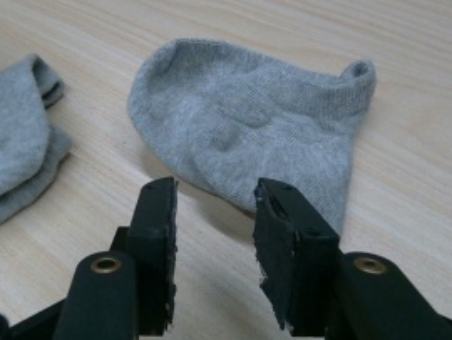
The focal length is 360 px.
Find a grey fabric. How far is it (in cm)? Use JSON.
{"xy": [241, 118], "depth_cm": 15.3}
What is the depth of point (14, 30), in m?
0.21
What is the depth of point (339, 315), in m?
0.07
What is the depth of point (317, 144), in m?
0.15
